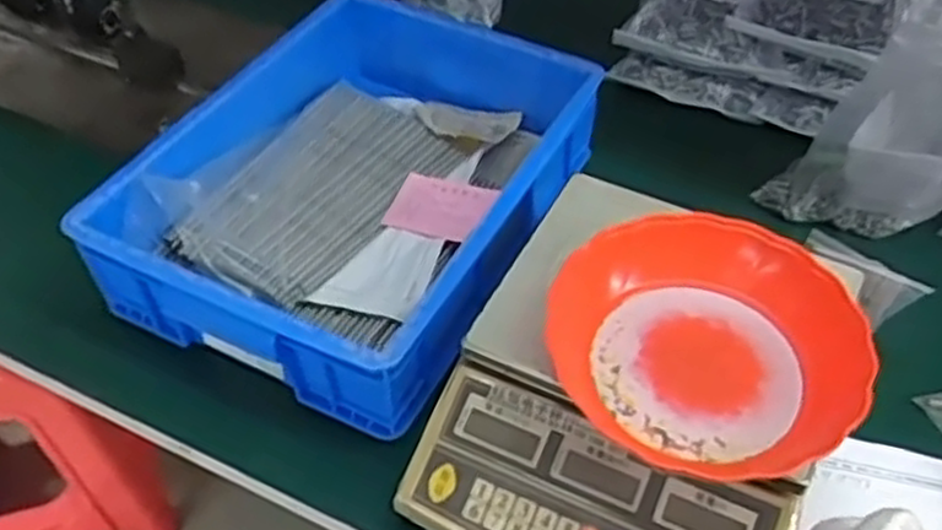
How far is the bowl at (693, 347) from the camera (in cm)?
61.7
